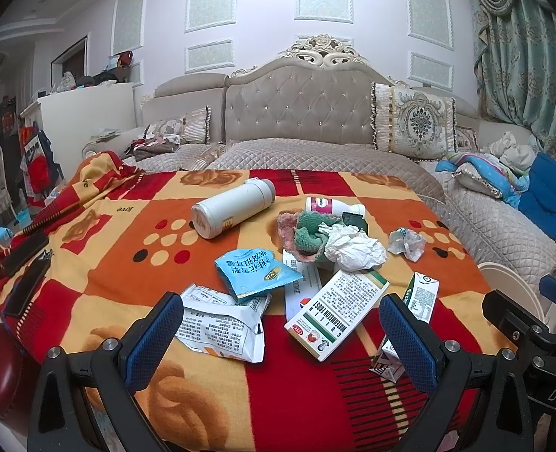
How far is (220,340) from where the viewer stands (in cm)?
20.4

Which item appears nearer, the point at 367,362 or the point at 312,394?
the point at 312,394

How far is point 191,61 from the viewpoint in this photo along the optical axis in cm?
161.5

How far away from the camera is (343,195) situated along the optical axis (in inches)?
21.20

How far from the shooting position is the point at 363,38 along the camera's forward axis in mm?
1366

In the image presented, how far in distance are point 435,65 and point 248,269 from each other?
2320 mm

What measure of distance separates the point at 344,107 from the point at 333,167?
2.086ft

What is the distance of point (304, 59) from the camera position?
4.881ft

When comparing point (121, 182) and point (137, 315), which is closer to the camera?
point (137, 315)

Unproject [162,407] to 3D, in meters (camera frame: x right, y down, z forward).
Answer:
(-0.110, 0.169, 0.150)

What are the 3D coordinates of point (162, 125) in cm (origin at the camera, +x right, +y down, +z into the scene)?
(-95.9, -83.8, 164.4)

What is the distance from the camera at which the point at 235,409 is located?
15.9 centimetres

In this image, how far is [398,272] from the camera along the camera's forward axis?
0.311 metres

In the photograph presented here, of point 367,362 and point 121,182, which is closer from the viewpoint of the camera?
point 367,362

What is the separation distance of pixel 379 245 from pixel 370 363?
124mm

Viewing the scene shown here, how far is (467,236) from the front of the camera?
87.8 cm

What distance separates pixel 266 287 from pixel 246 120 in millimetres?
1648

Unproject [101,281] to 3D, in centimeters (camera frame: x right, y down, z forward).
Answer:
(-28.1, 8.6, 28.6)

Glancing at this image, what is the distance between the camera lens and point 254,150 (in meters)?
1.268

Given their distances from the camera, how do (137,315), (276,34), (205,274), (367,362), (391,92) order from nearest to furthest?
(367,362) → (137,315) → (205,274) → (391,92) → (276,34)

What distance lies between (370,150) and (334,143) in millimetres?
297

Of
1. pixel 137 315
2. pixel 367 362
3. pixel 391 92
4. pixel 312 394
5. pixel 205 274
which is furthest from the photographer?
pixel 391 92

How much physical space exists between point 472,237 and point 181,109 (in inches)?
85.72
